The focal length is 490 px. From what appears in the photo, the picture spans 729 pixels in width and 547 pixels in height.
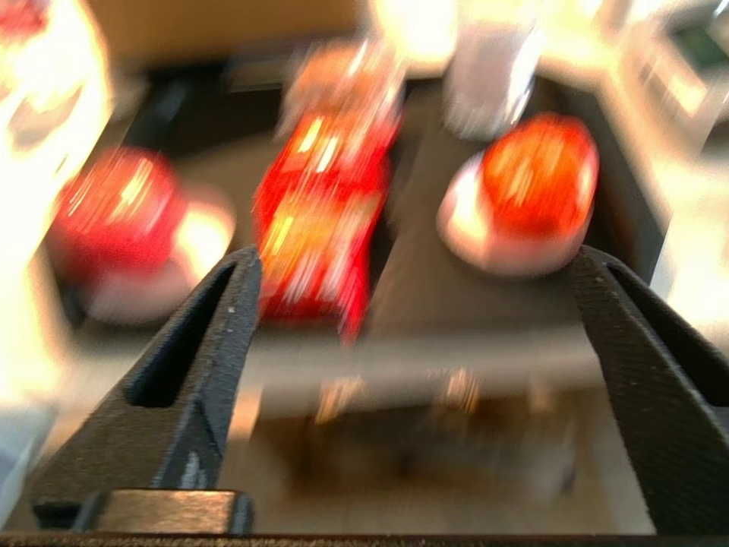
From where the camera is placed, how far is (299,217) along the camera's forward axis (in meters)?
0.345

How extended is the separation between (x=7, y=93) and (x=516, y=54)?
1.754ft

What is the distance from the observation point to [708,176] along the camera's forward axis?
375mm

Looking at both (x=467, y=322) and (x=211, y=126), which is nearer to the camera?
(x=467, y=322)

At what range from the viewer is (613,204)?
0.340 metres

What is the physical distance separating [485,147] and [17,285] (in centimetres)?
39.6

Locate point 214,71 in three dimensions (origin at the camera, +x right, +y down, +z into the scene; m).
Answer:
(-0.162, -0.219, 0.538)

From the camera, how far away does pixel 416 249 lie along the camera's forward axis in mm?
365

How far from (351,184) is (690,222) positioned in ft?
0.815

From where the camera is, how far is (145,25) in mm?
501

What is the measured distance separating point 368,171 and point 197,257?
0.479ft

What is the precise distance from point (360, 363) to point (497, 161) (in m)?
0.159

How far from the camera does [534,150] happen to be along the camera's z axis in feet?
1.014

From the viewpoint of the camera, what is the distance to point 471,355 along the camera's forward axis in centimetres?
31.9

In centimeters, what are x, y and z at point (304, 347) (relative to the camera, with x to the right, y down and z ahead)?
(-4.0, 4.9, 33.3)

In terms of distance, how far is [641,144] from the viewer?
405 millimetres

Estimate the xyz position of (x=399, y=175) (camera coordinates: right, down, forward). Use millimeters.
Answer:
(29, -83, 412)

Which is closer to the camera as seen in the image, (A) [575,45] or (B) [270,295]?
(B) [270,295]

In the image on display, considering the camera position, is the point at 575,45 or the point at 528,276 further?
the point at 575,45

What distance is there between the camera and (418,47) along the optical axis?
0.534m

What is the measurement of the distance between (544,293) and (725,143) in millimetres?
204
